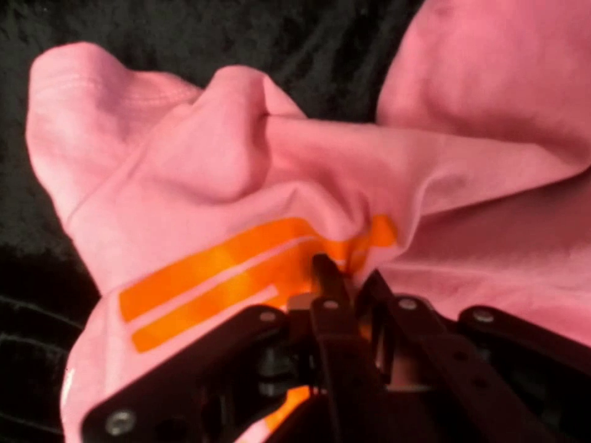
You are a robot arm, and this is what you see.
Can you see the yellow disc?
No.
For this image, is the surface at (282, 341) less than 5 cm away from the camera?
No.
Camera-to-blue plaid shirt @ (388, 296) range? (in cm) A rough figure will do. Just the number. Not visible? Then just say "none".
none
what is distance between the pink cloth @ (236, 167) and the surface at (100, 75)
(in cm) A rough figure will do. Just the number. Not visible? Then just say "none".
6
